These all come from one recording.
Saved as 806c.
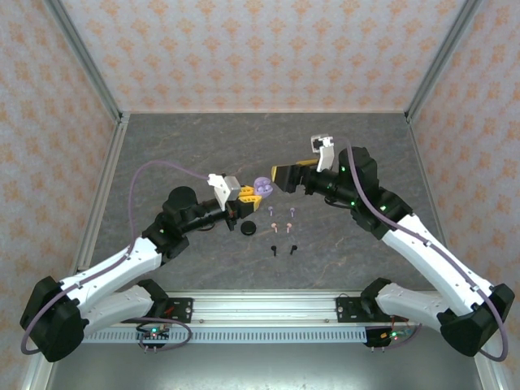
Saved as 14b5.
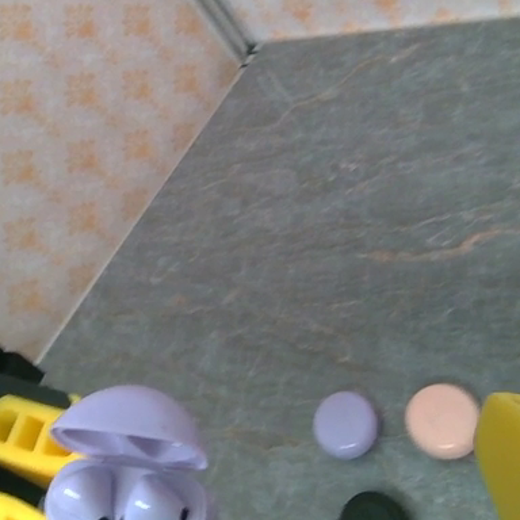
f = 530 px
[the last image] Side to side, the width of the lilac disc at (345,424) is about 5 cm.
